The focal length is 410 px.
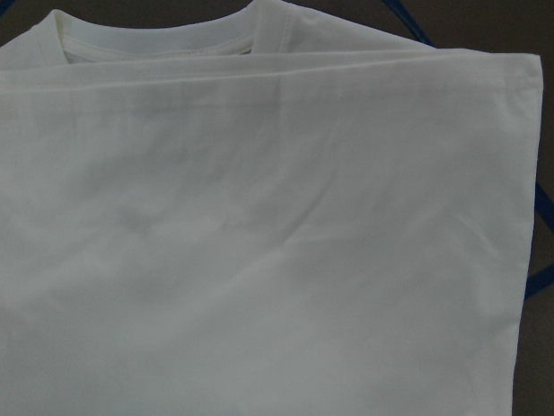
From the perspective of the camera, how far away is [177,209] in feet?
1.010

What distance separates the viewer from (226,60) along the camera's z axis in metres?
0.291

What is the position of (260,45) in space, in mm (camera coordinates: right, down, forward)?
(-11, -112, 287)

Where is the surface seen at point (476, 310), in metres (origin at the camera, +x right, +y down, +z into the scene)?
(0.126, 0.065, 0.262)

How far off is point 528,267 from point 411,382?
0.104 meters

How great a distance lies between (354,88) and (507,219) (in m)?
0.127

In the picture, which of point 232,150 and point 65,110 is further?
point 65,110

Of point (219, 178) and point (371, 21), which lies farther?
point (219, 178)

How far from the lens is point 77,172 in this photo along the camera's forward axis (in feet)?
1.068

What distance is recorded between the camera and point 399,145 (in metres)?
0.268

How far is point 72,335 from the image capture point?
33.0 cm

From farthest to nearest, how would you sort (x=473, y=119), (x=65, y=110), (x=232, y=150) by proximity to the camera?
(x=65, y=110) > (x=232, y=150) > (x=473, y=119)

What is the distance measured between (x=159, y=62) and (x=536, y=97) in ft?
0.822

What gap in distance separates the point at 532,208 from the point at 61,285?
0.344 metres

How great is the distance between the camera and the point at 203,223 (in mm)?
303

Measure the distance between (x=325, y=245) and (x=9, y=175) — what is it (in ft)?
0.866

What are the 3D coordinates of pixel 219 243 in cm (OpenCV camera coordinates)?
(-4.2, 2.6, 30.1)

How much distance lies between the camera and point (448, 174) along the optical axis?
262 mm

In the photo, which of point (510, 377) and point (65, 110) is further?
point (65, 110)

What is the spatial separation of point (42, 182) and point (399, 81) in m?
0.281

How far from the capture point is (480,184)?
0.258m

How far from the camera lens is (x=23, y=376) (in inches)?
13.50

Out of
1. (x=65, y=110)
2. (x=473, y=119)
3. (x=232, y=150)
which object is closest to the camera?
(x=473, y=119)
